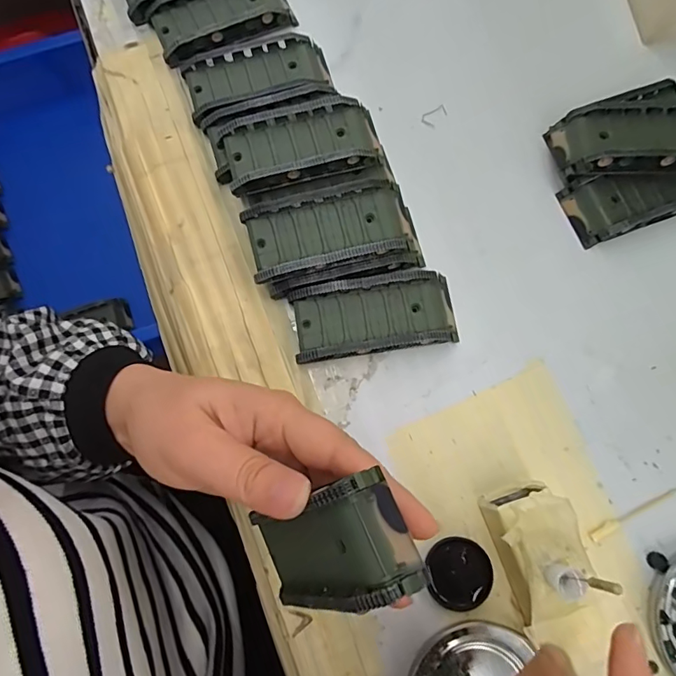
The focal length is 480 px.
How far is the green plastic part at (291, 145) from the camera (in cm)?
30.5
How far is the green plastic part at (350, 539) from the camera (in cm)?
19.3
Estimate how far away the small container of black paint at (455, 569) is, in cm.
25.9
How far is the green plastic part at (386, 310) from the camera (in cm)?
28.7
